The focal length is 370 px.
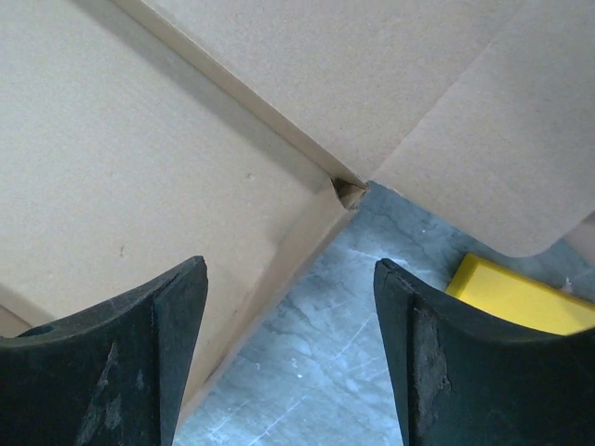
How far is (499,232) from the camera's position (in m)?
0.13

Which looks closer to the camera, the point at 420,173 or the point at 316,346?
the point at 420,173

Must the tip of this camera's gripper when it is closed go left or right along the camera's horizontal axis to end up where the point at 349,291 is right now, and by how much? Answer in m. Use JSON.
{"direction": "right", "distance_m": 0.027}

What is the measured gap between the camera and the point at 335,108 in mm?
119

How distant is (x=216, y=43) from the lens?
116mm

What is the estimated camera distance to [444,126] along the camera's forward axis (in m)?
0.12

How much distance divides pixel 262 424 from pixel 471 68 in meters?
0.22

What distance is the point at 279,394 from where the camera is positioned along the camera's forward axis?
0.22 meters

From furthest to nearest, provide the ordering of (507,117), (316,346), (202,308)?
(316,346) → (202,308) → (507,117)

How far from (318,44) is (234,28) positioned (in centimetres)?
2.7

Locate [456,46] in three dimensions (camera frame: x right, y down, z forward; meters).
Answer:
(0.047, -0.053, 0.111)

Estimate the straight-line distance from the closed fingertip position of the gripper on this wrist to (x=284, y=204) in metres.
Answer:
0.05

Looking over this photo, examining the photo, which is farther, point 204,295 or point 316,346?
point 316,346

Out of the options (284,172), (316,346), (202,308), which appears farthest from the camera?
(316,346)

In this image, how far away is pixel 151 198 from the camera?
189mm

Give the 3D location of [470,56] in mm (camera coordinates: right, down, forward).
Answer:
(51, -51, 112)

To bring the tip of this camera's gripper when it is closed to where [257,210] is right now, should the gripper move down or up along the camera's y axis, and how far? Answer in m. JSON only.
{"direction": "up", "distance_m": 0.022}

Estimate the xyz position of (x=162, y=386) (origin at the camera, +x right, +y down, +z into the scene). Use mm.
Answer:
(-41, 47, 104)

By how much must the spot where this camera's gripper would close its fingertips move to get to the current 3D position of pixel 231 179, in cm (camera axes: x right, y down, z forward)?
(-3.4, -3.7, 3.6)

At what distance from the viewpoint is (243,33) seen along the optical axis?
11.5 centimetres

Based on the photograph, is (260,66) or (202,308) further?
(202,308)

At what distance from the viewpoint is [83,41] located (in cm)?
17.2

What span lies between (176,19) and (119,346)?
0.322 ft

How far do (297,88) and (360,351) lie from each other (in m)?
0.15

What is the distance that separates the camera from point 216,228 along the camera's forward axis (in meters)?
0.19

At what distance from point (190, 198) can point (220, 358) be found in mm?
87

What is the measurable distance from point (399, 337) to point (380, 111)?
7.2 centimetres
